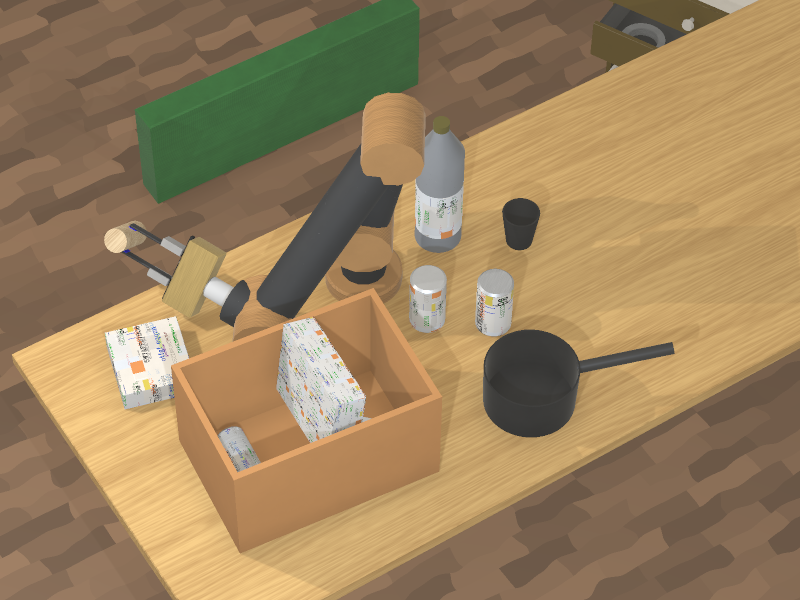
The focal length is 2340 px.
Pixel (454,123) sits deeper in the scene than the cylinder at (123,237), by 1.52 m.
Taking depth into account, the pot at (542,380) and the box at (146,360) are 0.71 m apart.
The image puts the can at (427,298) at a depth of 4.17 m.
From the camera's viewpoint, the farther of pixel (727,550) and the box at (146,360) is pixel (727,550).
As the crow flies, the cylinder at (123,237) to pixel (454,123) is 1.68 m.
